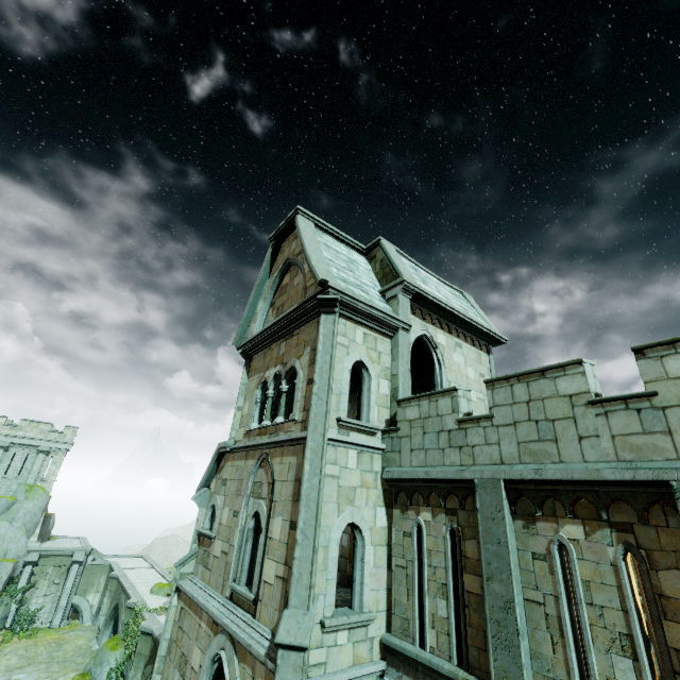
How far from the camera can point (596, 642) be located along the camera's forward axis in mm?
5281

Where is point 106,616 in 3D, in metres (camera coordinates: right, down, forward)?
(-19.30, 22.91, 28.14)

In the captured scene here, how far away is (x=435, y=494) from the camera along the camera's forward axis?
8.29 meters

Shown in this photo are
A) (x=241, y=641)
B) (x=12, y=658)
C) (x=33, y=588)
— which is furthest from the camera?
(x=33, y=588)

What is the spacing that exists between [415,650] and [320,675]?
207 cm

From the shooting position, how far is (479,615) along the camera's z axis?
6.68m

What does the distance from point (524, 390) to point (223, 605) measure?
974cm

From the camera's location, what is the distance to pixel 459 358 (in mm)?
13945

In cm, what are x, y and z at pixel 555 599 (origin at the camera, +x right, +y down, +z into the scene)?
(370, 446, 584)

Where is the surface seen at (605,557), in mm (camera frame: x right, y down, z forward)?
(4297, 3522, 5512)

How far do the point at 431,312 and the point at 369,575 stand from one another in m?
9.08

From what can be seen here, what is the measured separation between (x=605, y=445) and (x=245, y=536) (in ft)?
30.5

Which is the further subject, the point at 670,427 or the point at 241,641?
the point at 241,641

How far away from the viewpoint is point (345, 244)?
14.4 m

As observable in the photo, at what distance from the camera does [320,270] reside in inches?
401

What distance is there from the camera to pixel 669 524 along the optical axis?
199 inches

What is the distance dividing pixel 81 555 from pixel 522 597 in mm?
41506

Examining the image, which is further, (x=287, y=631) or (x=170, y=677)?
(x=170, y=677)

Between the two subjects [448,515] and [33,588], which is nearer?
[448,515]

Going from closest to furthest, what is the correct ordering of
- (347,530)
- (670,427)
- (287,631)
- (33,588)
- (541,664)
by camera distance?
(670,427) < (541,664) < (287,631) < (347,530) < (33,588)

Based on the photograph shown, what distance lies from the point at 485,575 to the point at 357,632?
344cm

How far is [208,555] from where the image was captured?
11484mm

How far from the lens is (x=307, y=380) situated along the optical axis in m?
9.91
